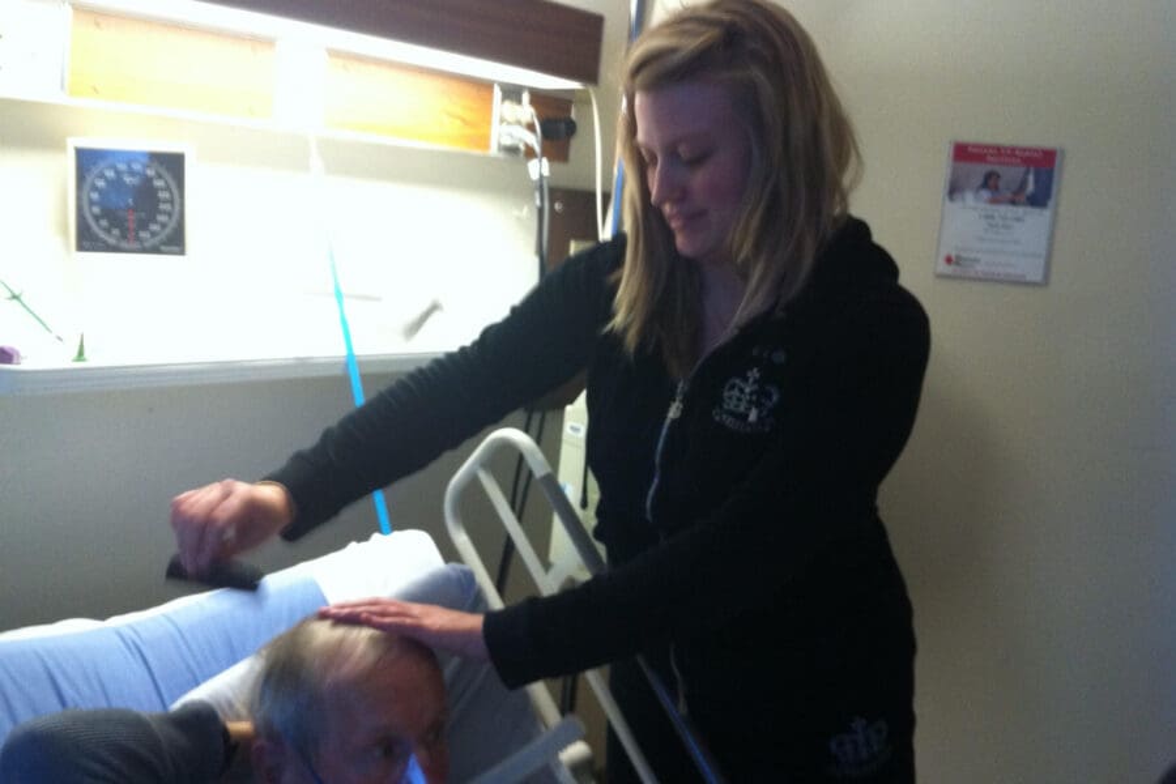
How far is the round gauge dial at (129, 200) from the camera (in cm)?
138.7
